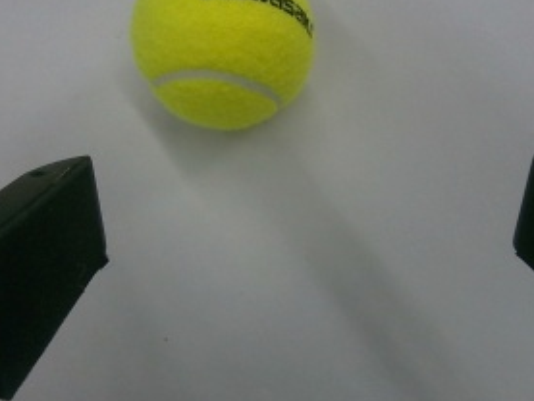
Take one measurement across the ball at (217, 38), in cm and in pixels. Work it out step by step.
Real span ~ 6.1 cm
Edge pixels: (132, 38), (313, 38)
Apparent span = 313 - 132 = 181 px
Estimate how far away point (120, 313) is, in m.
0.159
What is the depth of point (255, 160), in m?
0.177
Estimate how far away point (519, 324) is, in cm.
15.7
